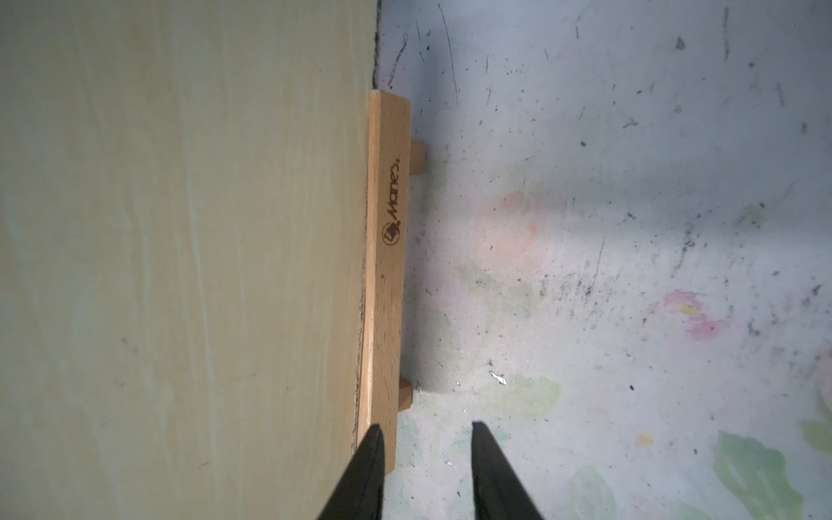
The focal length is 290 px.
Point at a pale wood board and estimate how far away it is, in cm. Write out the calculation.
Location: (388, 167)
Endpoints: (365, 280), (403, 282)
Apparent size = √((403 - 365)² + (282 - 280)²) = 38 px
Physical size ≈ 2.0 cm
Distance from the camera = focal length · physical size / apparent size = 290 · 2.0 / 38 = 15.3 cm
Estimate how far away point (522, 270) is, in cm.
17.2
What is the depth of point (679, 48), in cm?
12.9
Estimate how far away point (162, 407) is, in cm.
10.8
